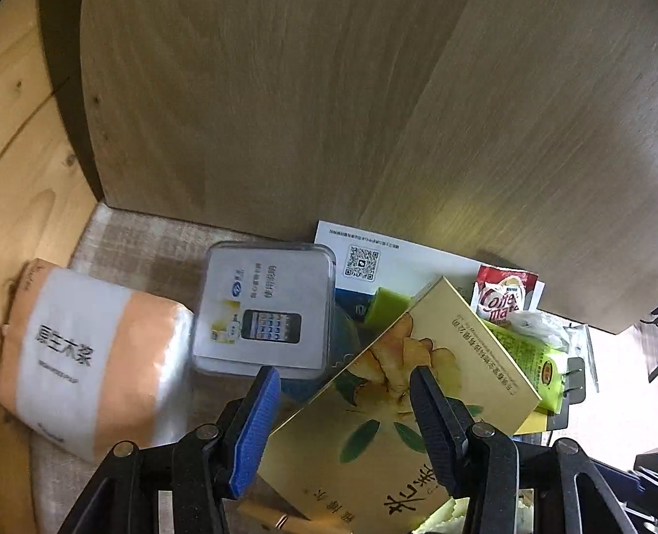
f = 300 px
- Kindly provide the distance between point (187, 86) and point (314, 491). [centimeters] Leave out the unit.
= 18
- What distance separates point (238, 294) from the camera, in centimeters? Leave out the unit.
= 14
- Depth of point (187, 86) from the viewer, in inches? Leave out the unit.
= 4
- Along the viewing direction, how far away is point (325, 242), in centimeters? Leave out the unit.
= 16
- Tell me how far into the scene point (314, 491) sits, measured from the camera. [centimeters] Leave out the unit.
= 11
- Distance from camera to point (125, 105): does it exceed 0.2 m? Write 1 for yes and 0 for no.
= 0
